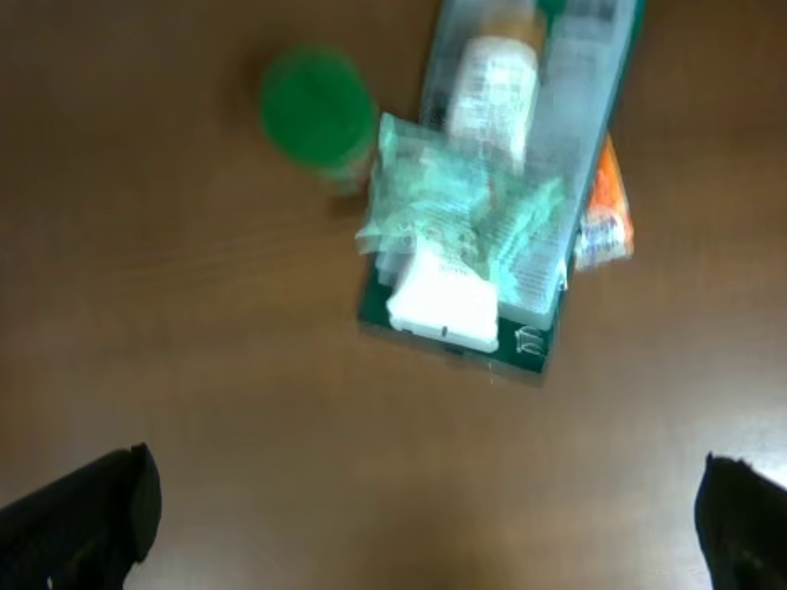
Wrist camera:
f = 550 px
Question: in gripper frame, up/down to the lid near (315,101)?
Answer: up by 3.6 centimetres

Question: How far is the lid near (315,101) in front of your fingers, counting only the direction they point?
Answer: ~27.0 centimetres

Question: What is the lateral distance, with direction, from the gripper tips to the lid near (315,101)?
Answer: left by 6.1 centimetres

